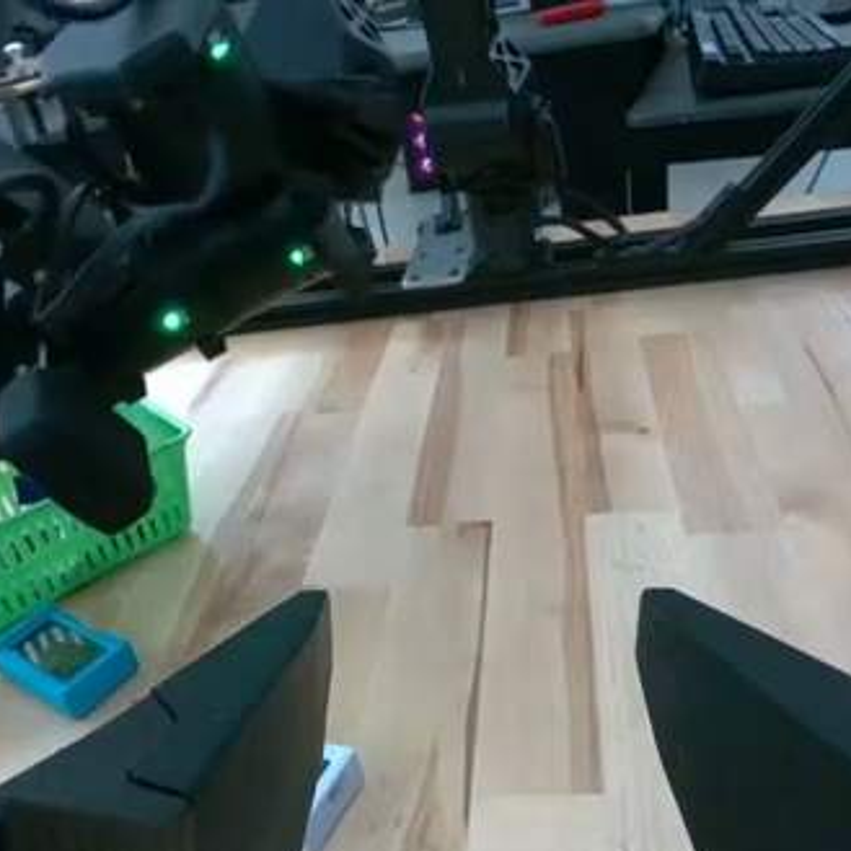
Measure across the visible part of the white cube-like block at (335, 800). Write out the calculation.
Real size ≈ 2.9 cm
Endpoints: (327, 838), (348, 748)
Size in pixels = √((348 - 327)² + (838 - 748)²) = 92 px
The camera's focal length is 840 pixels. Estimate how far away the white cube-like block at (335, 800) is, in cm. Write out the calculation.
Depth = focal length · real size / size in pixels = 840 · 2.9 / 92 = 26.5 cm
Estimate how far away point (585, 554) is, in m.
0.37
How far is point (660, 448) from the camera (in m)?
0.43
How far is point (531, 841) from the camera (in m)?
0.26
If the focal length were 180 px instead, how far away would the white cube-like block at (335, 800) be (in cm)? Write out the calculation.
Depth = focal length · real size / size in pixels = 180 · 2.9 / 92 = 5.7 cm
